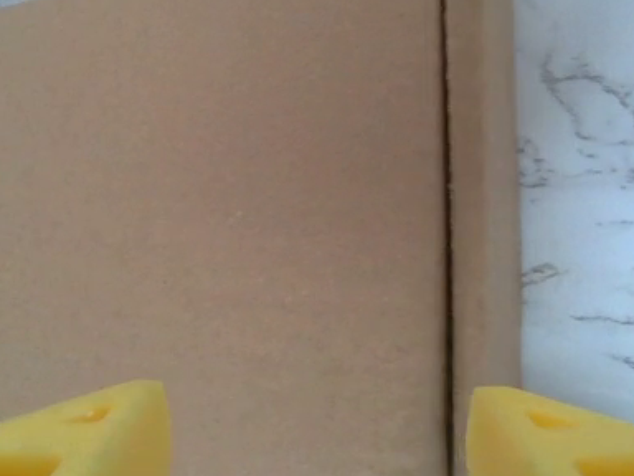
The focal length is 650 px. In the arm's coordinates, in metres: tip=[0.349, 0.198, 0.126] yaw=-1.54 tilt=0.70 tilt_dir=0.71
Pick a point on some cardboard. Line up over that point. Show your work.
Cardboard: pixel (225, 179)
Where the gripper would land: (433, 353)
Error right in the picture ≈ -0.056 m
Error up in the picture ≈ 0.040 m
Picture right, in the arm's axes = (cos(yaw), sin(yaw)) = (cos(-1.54), sin(-1.54)) = (0.031, -1.000)
Picture up, in the arm's axes = (-sin(yaw), cos(yaw)) = (1.000, 0.031)
Move = error right * picture right + error up * picture up = -0.056 * (0.031, -1.000) + 0.040 * (1.000, 0.031) = (0.038, 0.057) m
Target = tip + move = (0.349, 0.198) + (0.038, 0.057) = (0.387, 0.255) m
Length of the move = sqrt(0.038^2 + 0.057^2) = 0.069 m
Lined up before the move (within 0.02 m)? 0.069 >= 0.02, so no
